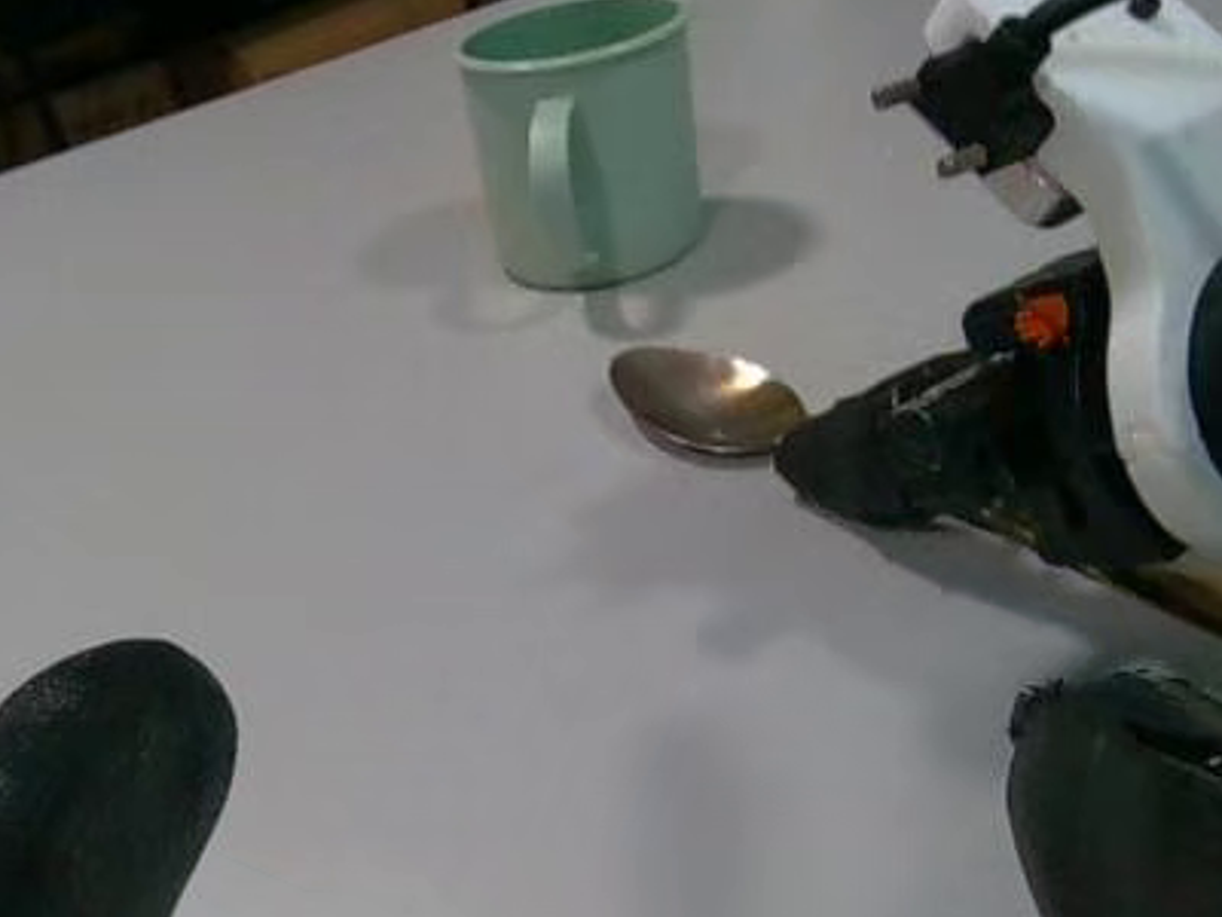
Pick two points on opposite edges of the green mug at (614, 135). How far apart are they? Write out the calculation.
True span ≈ 7.2 cm
Opposite edges: (481, 161), (691, 121)
Span in the image = √((691 - 481)² + (161 - 121)²) = 214 px
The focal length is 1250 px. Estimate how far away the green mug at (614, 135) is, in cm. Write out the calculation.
Depth = focal length × true span / span in the image = 1250 × 7.2 / 214 = 42.1 cm
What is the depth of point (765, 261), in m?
0.419
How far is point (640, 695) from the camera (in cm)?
27.6
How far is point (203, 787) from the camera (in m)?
0.089
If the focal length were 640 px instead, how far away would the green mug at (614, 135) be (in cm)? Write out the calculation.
Depth = focal length × true span / span in the image = 640 × 7.2 / 214 = 21.5 cm
